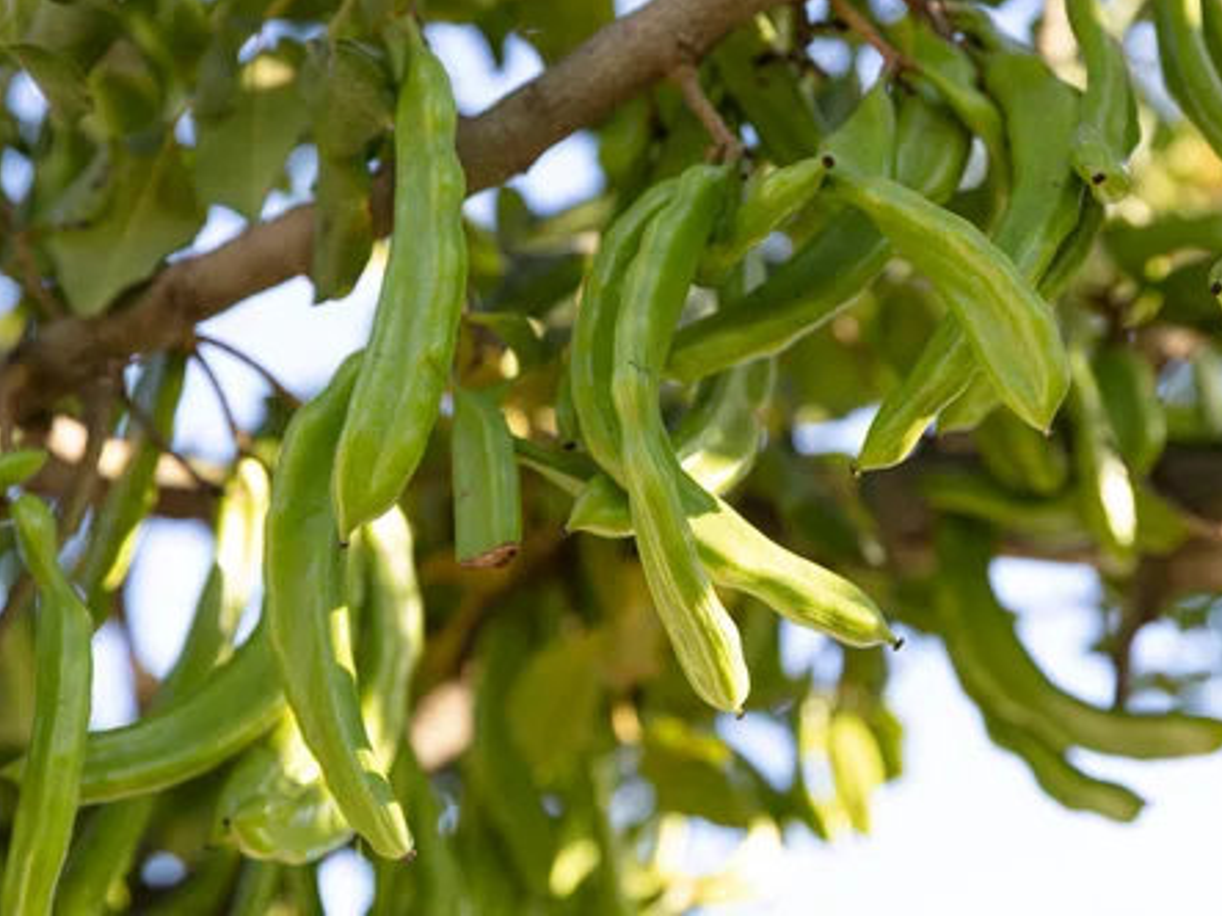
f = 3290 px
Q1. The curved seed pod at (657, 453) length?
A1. About 13.3 cm

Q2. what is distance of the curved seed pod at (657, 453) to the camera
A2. About 83.5 cm

